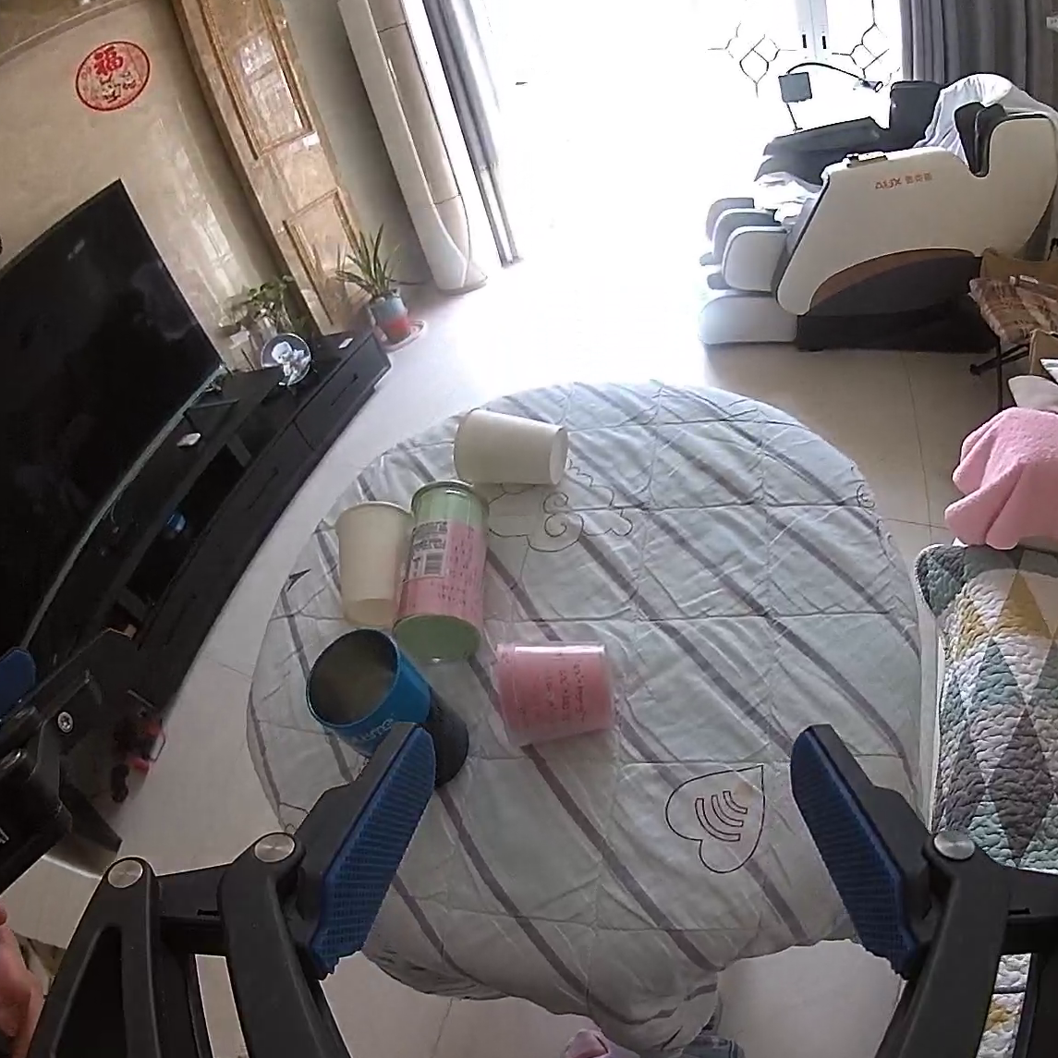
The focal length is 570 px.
**Find the true width of the pink cup at <551, 688>. Report lengths in centimeters.**
6.8 centimeters

**nearer the camera? the pink towel at <1043, 476> or the pink cup at <551, 688>**
the pink cup

**what depth is the white paper cup at <499, 446> at
Report lengths in centimeters.**
47.7 centimeters

**Now find how far the pink cup at <551, 688> is from the blue-black can at <366, 685>. Report lengths in centimeters.**
11.3 centimeters

**Find the distance between the blue-black can at <366, 685> and the camera. Report lengths in centimeters.**
31.9 centimeters

